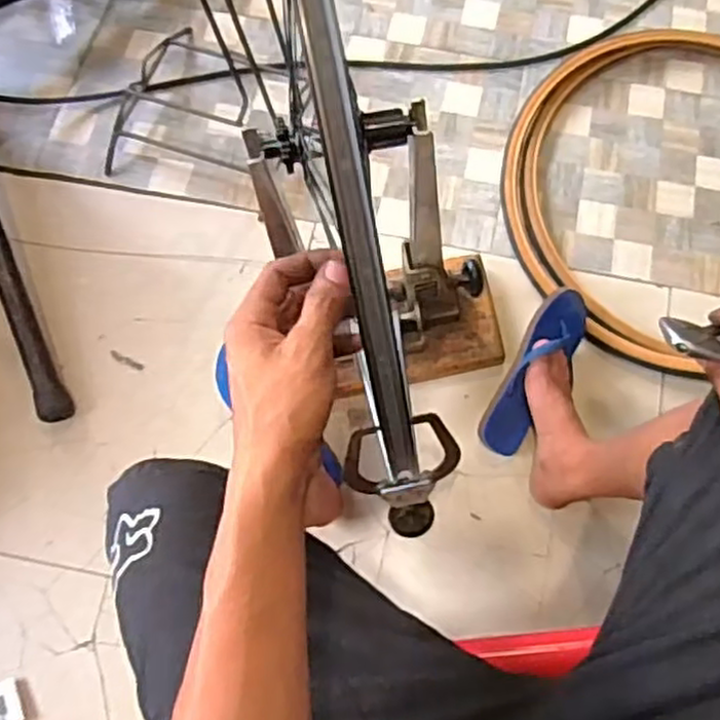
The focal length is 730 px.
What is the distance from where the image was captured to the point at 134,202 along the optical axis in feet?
4.04

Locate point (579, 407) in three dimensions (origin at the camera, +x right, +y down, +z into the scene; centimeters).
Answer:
(34.1, 7.2, 109.0)

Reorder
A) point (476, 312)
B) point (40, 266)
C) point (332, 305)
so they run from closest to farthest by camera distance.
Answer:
point (332, 305)
point (476, 312)
point (40, 266)

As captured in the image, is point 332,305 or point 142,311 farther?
point 142,311

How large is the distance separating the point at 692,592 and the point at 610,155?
0.88 meters

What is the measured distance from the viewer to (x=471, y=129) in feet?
4.14

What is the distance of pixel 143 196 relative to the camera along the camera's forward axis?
124.5 cm

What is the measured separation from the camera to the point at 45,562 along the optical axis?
108.0 cm

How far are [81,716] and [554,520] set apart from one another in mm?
680

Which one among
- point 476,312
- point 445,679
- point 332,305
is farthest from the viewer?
point 476,312

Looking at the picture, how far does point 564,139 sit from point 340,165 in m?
0.96

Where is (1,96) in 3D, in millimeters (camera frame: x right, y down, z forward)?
(-632, -477, 1364)

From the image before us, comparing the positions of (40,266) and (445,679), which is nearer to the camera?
(445,679)

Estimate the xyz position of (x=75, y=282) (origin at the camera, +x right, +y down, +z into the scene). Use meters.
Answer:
(-0.443, -0.126, 1.213)

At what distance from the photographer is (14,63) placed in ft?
4.50

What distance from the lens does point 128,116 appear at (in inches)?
49.87

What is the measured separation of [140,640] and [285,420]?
260mm

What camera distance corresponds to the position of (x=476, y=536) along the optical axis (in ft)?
3.45

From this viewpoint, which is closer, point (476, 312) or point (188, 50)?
point (476, 312)

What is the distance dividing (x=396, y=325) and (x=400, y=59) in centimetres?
59.5

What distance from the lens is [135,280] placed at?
1187 millimetres

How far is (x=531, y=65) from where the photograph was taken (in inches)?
50.83

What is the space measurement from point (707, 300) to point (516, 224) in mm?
335
